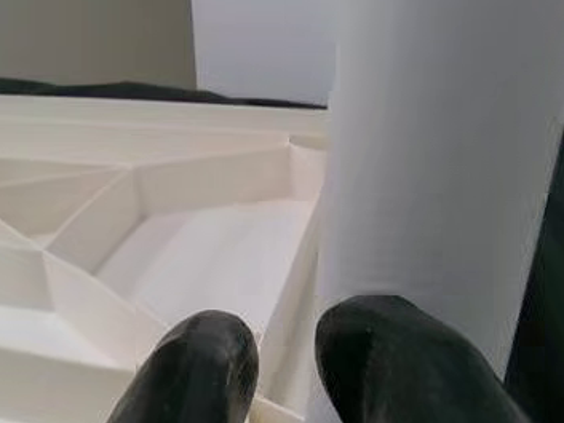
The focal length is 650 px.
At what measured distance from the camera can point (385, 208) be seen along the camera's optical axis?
92 mm

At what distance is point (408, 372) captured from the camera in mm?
75

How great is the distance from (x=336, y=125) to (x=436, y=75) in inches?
0.62

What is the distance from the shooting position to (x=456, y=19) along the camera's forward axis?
0.083 m

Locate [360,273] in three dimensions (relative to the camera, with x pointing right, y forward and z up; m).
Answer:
(0.012, 0.098, -0.010)

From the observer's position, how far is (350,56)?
8.9 cm

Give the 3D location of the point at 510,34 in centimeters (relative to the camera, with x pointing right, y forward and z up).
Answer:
(2.8, 8.3, 2.1)

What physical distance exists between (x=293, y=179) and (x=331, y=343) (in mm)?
221

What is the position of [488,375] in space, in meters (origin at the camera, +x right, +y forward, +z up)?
(0.024, 0.075, -0.019)

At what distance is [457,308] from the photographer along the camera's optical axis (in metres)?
0.099

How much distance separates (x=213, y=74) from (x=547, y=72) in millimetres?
518

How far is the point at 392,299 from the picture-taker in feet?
0.311

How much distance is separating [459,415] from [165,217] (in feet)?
0.801

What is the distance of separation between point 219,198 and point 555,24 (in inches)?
9.17

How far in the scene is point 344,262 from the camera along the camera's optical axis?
0.328 ft

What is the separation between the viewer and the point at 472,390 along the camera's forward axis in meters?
0.070

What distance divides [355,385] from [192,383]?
0.083ft

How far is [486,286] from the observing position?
0.323 ft
